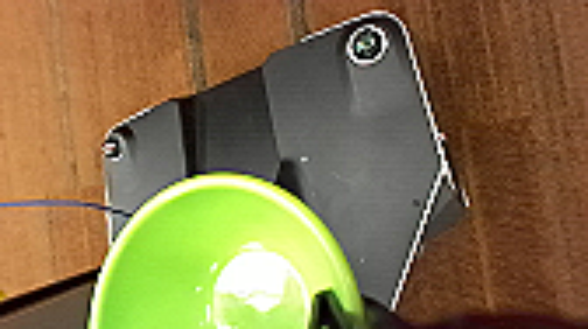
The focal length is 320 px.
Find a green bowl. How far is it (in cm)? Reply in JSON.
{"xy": [222, 264], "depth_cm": 17.1}
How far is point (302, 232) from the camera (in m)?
0.18
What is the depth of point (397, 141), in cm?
42.9
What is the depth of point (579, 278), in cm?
58.1
